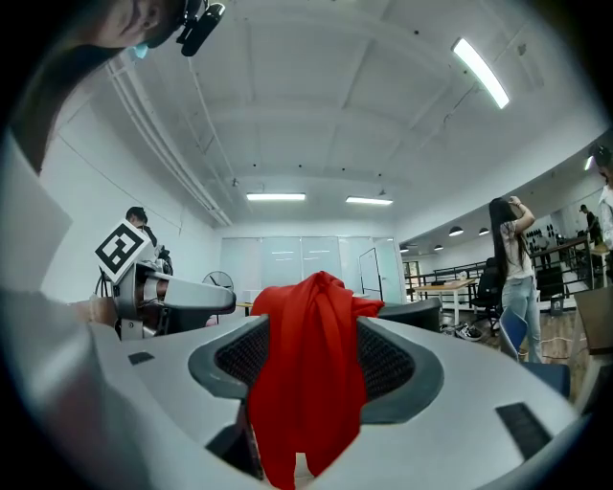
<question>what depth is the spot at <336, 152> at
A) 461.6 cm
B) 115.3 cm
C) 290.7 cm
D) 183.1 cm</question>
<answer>C)</answer>
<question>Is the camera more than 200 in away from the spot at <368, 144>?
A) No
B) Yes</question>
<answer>A)</answer>
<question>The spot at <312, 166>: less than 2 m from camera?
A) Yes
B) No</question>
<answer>B)</answer>
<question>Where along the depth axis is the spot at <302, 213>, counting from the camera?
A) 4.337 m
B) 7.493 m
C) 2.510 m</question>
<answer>A)</answer>
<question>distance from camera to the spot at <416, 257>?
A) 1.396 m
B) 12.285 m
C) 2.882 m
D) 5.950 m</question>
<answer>D)</answer>
